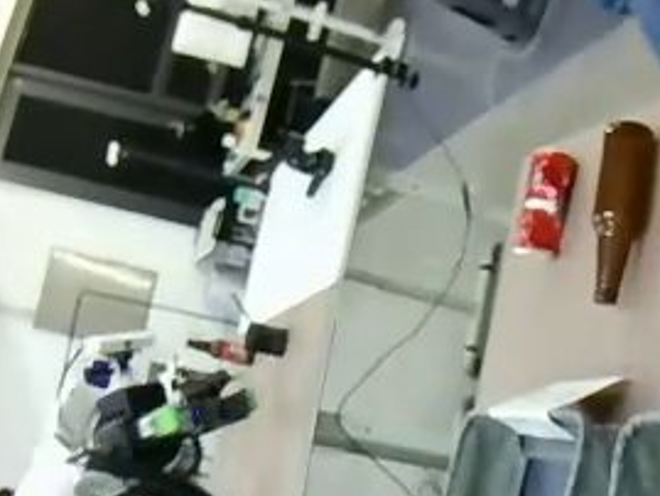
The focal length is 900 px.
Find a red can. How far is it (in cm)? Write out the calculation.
Position in the image: (545, 200)
Endpoints: (535, 250), (556, 152)
Apparent size = sqrt((556 - 535)^2 + (250 - 152)^2) = 100 px
Physical size ≈ 12.4 cm
Distance = focal length * physical size / apparent size = 900 * 12.4 / 100 = 111.6 cm
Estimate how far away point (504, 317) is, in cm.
117.2
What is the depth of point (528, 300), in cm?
111.2
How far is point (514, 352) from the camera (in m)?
1.122
